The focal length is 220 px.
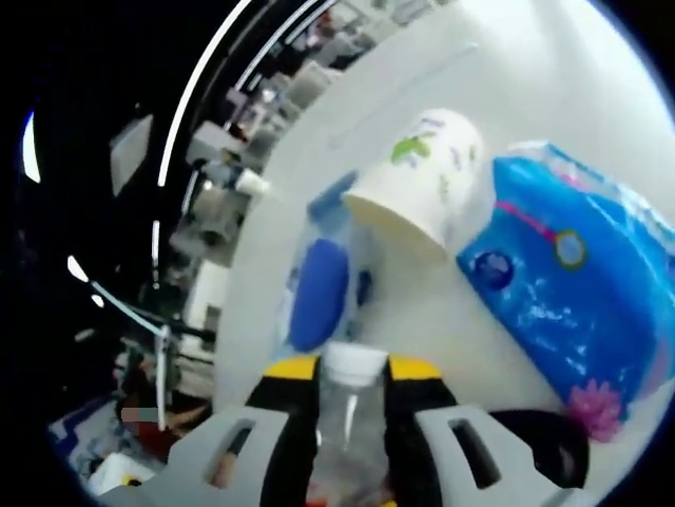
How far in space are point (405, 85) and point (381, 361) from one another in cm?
35.2

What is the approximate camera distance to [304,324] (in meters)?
0.20

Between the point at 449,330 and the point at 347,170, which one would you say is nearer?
the point at 449,330

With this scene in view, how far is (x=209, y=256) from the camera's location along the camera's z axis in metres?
3.66

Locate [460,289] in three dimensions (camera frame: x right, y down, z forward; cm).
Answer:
(6.4, 1.8, 11.6)

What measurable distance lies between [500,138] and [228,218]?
3827 mm

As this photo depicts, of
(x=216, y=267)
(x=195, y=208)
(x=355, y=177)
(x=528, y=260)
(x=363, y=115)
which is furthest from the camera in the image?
(x=195, y=208)

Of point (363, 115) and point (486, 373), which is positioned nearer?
point (486, 373)

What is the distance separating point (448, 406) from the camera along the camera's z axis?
0.198 feet

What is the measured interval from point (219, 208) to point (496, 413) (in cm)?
407.1

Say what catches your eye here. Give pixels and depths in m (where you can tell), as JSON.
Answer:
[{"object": "cup", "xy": [422, 180], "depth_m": 0.092}, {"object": "blue tissue pack", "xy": [560, 285]}]

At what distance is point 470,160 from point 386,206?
0.06m

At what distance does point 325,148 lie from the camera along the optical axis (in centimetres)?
37.2

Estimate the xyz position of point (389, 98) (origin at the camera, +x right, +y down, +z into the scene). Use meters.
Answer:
(0.062, -0.238, 0.270)

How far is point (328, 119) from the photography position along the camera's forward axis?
1.482 feet

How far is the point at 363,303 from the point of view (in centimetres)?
16.9

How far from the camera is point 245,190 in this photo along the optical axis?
591 millimetres

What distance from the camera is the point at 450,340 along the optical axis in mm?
109
